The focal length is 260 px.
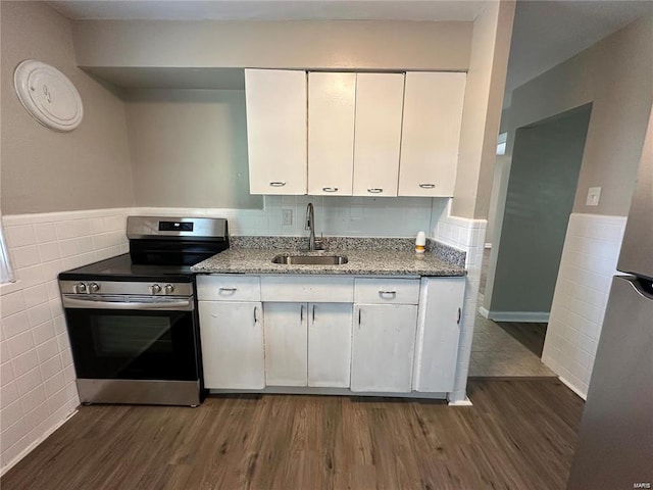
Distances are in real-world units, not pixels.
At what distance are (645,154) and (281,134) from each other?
1.65 meters

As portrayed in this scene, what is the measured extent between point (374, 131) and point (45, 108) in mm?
1901

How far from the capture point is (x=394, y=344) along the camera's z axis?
5.50ft

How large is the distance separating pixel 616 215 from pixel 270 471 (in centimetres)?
255

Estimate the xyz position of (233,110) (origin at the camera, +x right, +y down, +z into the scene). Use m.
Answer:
(-0.74, -1.06, 2.08)

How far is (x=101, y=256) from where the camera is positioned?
6.00 feet

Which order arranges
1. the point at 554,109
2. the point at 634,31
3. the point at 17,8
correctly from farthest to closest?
the point at 554,109
the point at 634,31
the point at 17,8

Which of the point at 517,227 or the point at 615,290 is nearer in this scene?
the point at 615,290

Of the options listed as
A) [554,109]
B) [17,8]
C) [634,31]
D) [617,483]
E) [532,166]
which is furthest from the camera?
[532,166]

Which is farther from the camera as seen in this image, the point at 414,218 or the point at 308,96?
the point at 414,218

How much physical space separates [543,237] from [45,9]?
428 cm

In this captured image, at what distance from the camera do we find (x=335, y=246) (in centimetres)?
218

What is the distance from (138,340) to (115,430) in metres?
0.51

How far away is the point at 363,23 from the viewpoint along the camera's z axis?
1624 mm

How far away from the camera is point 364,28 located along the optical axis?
163cm

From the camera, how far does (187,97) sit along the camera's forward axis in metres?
2.07

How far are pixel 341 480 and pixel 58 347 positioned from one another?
5.69 feet

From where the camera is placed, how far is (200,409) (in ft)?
5.49

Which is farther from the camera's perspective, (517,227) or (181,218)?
(517,227)

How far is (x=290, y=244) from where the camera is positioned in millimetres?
2168

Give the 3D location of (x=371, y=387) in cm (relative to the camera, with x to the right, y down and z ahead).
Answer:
(30, 94, 173)

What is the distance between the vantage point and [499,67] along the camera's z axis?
56.2 inches

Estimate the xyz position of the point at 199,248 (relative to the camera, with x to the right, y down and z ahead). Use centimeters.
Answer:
(-100, 3, 206)
